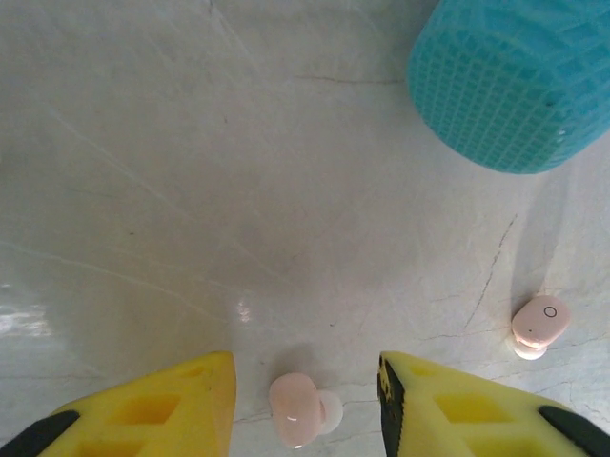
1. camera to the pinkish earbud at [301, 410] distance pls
10.7cm
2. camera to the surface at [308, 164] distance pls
9.0cm
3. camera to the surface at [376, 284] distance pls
11.3cm
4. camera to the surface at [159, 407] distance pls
7.1cm
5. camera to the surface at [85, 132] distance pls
6.9cm
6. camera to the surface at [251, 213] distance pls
8.9cm
